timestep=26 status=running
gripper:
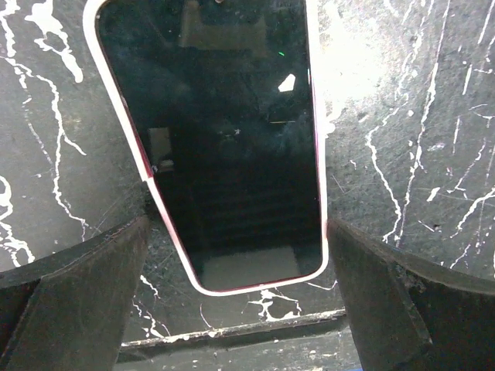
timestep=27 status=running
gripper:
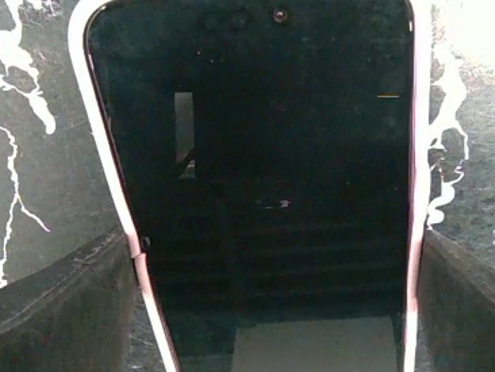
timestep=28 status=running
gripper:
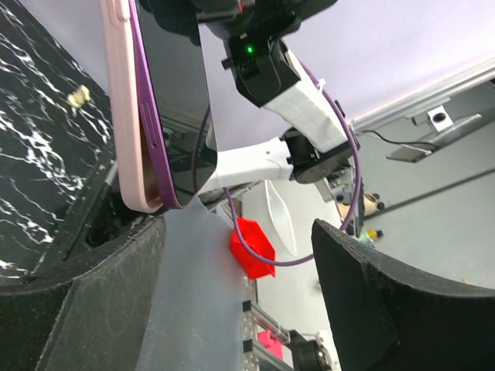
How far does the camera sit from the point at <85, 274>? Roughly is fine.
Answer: 3 inches
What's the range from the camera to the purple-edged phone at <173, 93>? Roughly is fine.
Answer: 5 inches
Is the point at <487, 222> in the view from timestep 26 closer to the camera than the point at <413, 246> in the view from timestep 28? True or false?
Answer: True
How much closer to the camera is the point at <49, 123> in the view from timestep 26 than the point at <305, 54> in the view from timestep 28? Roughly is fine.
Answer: 21 inches
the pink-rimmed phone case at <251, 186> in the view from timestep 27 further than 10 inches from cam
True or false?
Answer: False
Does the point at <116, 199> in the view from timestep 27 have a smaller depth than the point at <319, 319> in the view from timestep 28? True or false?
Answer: True
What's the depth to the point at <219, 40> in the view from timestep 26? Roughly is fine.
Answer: 4 inches
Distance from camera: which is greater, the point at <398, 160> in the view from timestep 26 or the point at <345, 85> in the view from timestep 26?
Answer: The point at <398, 160> in the view from timestep 26
